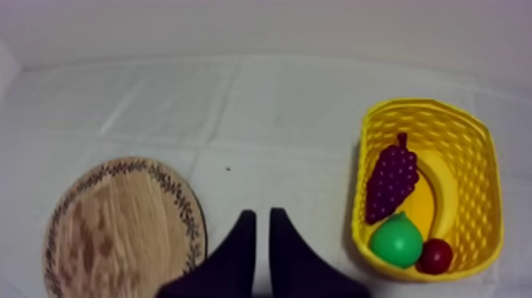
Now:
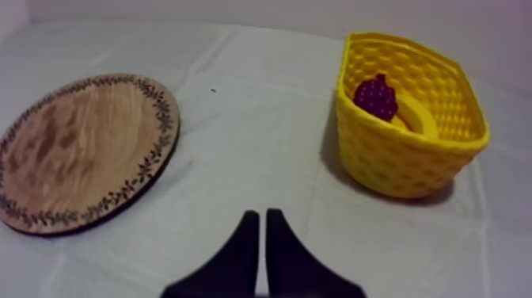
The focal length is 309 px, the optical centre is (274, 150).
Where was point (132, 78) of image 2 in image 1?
[145, 163]
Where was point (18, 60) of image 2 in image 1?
[26, 132]
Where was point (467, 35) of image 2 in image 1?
[497, 41]
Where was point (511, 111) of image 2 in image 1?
out of view
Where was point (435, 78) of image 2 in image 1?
[460, 134]
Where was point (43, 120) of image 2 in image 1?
[74, 223]
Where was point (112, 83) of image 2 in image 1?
[127, 171]
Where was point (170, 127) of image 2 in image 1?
[197, 234]
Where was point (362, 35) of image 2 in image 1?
[380, 107]
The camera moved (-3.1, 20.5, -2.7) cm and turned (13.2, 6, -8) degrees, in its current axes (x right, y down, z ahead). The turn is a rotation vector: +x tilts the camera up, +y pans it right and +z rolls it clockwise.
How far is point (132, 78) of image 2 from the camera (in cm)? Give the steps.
In image 1: (145, 163)
Lens distortion: too large to triangulate
Estimated depth ≈ 45.1 cm
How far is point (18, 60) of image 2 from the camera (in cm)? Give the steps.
In image 1: (26, 132)
Lens distortion: too large to triangulate
Estimated depth ≈ 51.7 cm
